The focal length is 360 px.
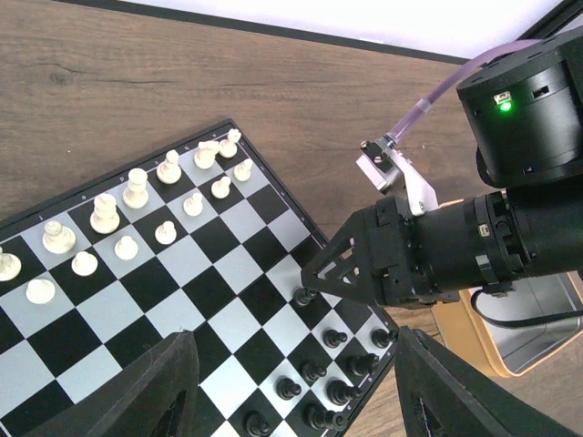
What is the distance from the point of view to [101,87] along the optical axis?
328 mm

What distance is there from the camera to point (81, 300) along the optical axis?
0.243 metres

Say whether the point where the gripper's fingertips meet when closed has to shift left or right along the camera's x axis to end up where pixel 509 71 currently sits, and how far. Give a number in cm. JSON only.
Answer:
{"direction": "right", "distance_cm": 9.8}

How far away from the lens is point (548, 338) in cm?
44.0

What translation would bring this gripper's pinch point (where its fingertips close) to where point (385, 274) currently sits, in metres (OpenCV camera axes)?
(0.057, -0.001, 0.133)

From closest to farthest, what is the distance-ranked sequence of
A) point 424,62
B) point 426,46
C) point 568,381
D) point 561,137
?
point 561,137 < point 568,381 < point 424,62 < point 426,46

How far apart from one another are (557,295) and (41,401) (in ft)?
1.732

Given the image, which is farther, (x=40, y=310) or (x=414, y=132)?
(x=414, y=132)

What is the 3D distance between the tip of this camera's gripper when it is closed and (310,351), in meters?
0.219

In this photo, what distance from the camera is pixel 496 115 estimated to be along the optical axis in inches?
6.85

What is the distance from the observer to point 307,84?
44.7 centimetres

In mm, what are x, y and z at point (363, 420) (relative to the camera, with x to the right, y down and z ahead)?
(60, 177, 315)

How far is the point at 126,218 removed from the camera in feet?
0.906

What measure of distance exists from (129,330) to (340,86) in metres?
0.383

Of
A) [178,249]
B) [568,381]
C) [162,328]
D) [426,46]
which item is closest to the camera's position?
[162,328]

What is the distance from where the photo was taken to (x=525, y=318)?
45.1 cm

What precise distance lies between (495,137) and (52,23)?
0.391 m

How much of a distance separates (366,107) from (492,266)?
326 millimetres

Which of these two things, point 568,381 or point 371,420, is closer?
point 371,420

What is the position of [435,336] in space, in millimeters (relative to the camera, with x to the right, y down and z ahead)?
(152, 124, 383)

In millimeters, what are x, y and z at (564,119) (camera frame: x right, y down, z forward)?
(124, -47, 163)

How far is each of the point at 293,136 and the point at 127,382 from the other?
0.364 meters

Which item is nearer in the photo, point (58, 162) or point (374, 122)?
point (58, 162)

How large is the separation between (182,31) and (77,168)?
0.205m

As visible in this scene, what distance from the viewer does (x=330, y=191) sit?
15.63 inches

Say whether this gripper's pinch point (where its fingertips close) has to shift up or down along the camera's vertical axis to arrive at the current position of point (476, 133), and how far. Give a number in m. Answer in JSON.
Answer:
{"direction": "up", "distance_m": 0.082}

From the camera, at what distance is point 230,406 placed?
0.259 metres
